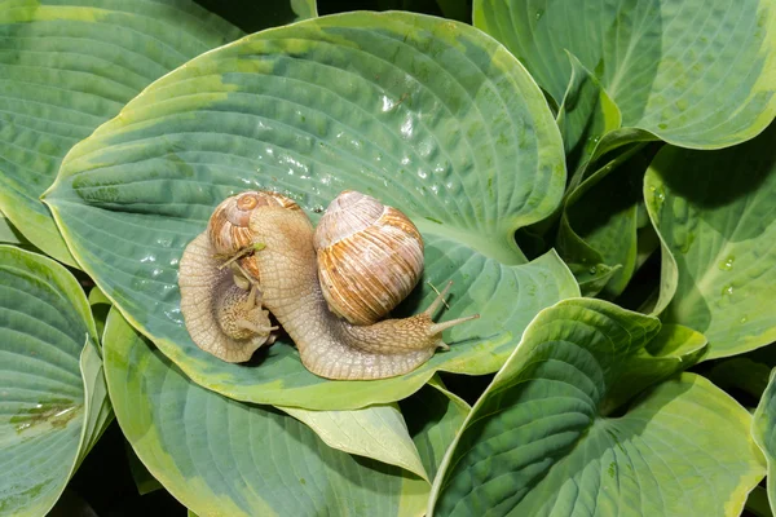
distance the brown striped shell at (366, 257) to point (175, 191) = 6.5 cm.
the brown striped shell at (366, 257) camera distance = 33.0 cm.
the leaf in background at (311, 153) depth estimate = 35.2 cm.
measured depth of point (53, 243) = 34.6 cm.
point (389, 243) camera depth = 33.0 cm.
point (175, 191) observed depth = 34.1 cm.
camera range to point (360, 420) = 32.0 cm.
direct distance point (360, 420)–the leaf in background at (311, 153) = 8.9 cm.
